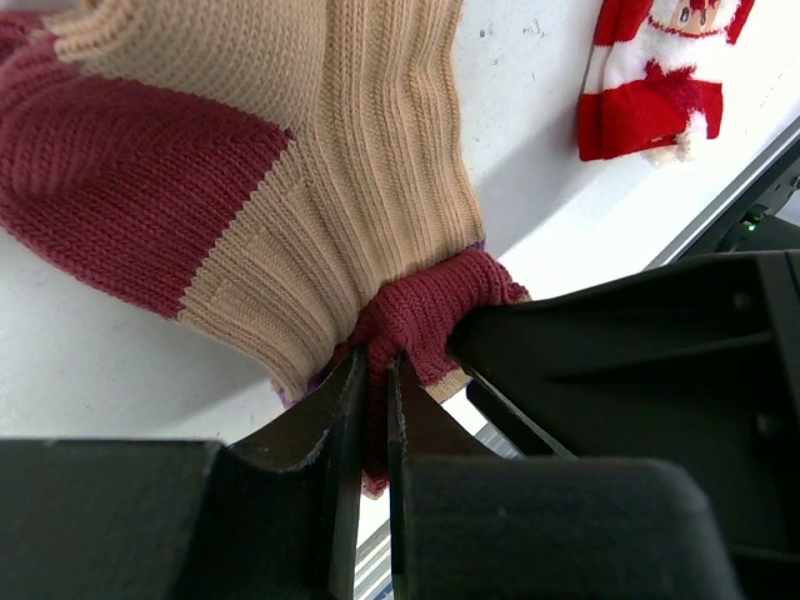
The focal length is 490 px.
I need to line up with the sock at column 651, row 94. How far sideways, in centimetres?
9.2 right
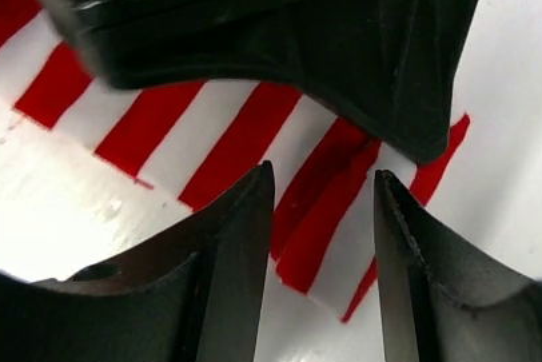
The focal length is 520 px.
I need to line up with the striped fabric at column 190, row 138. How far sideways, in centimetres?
5.0 left
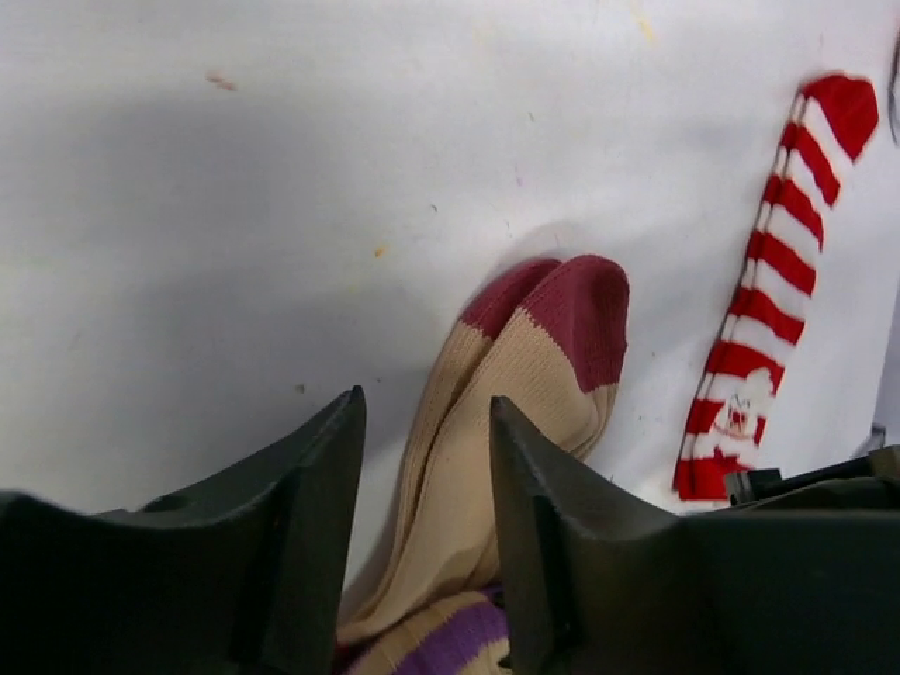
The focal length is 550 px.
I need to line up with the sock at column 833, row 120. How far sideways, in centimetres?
22.0 right
